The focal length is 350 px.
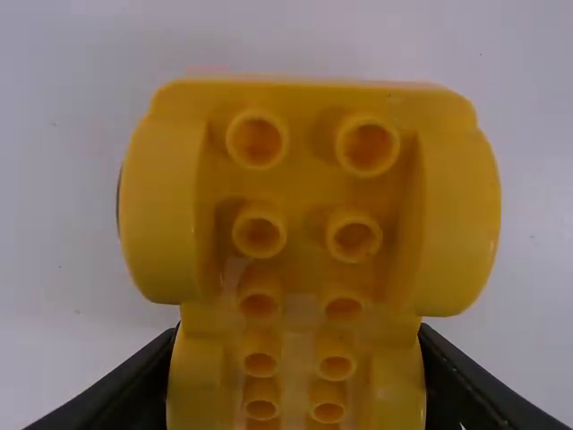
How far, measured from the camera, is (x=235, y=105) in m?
0.06

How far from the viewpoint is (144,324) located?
5.12 inches

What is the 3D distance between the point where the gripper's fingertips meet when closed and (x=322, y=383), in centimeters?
1.6

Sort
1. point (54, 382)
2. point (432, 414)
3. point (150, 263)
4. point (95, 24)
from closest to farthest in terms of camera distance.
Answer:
1. point (150, 263)
2. point (432, 414)
3. point (95, 24)
4. point (54, 382)

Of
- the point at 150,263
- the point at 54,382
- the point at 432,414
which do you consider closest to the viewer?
the point at 150,263

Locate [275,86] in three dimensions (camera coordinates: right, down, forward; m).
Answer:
(-0.003, -0.023, 0.060)

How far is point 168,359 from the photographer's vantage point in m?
0.08

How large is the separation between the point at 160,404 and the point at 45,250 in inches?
3.10

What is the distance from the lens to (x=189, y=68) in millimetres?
104

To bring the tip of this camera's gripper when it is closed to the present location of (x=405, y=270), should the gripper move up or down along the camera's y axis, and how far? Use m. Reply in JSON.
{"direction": "up", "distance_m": 0.025}

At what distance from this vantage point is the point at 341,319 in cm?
7.3

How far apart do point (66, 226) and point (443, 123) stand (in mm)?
121

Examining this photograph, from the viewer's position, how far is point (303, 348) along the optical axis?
78 millimetres

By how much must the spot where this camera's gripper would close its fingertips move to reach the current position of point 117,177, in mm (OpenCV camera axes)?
(-58, -48, 19)

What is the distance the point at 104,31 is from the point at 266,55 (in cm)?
4.8

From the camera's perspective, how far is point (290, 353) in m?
0.08

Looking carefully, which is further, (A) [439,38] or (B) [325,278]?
(A) [439,38]

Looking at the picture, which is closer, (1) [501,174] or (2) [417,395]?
(2) [417,395]

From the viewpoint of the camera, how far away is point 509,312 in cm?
12.8

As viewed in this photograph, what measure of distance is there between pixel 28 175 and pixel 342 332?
0.368 ft

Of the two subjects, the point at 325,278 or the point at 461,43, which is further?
the point at 461,43

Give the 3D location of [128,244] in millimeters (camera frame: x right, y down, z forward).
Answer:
(-28, 4, 58)

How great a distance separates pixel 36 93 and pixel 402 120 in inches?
4.34

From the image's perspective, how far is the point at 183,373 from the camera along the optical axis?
7.4 centimetres

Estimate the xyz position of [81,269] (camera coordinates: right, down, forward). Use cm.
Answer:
(-7.6, 1.8, 12.4)

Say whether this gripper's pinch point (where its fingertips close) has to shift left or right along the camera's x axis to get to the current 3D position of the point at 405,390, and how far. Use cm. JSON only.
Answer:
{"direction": "right", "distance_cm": 2.4}

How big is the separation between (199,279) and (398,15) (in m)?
0.09
